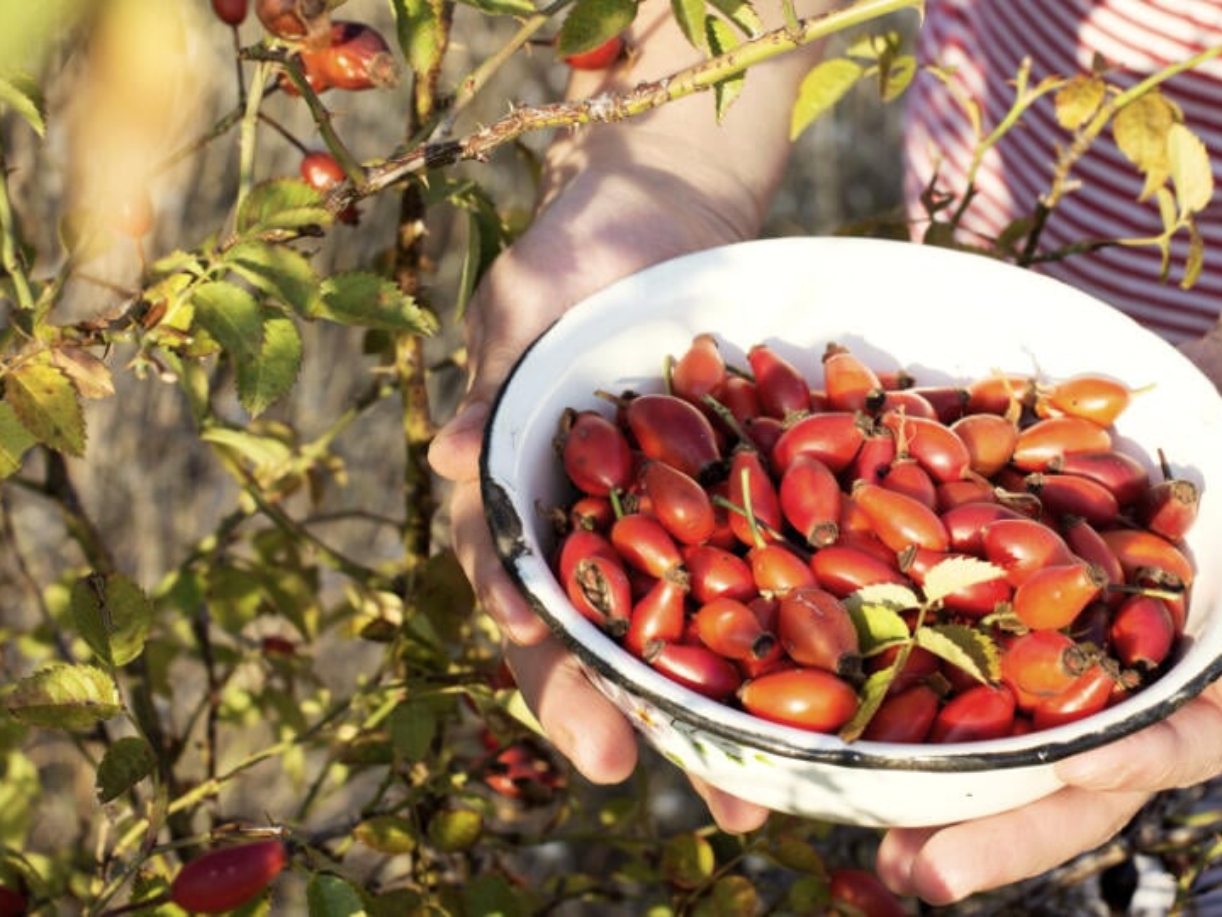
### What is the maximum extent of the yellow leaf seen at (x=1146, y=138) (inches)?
1.1 inches

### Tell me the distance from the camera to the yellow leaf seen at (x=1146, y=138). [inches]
24.5 inches

